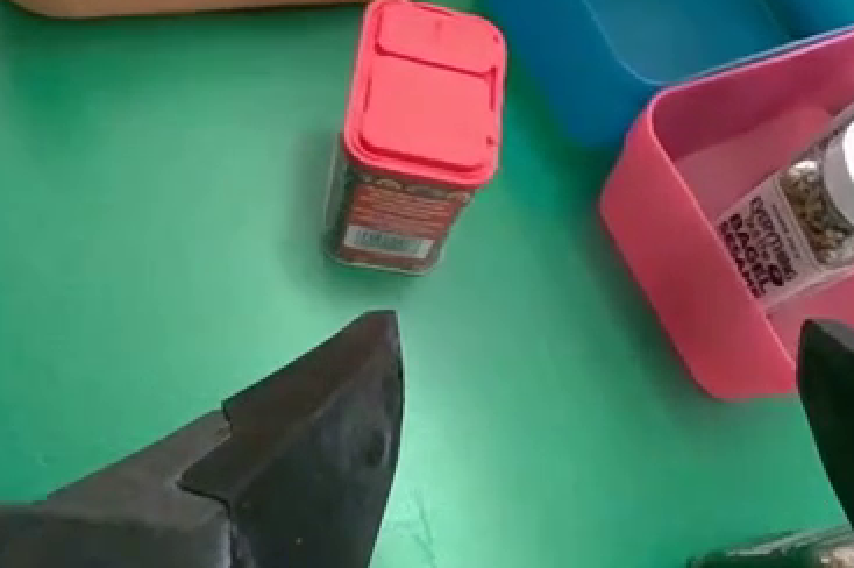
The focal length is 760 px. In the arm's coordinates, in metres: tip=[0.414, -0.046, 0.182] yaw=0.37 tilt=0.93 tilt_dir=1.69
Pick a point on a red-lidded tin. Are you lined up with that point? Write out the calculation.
Red-lidded tin: pixel (408, 126)
Spot straight below the gripper: (401, 524)
Offset right in the image ≈ -0.022 m
Offset up in the image ≈ 0.100 m
Image right, in the arm's axes = (cos(yaw), sin(yaw)) = (cos(0.37), sin(0.37)) = (0.932, 0.362)
Image up, in the arm's axes = (-sin(yaw), cos(yaw)) = (-0.362, 0.932)
Move = offset right × image right + offset up × image up = -0.022 × (0.932, 0.362) + 0.100 × (-0.362, 0.932) = (-0.057, 0.085) m
New position = tip + move = (0.414, -0.046) + (-0.057, 0.085) = (0.357, 0.039) m
Length of the move = √((-0.057)² + 0.085²) = 0.102 m
Lined up (within 0.02 m)? 0.102 ≥ 0.02, so no
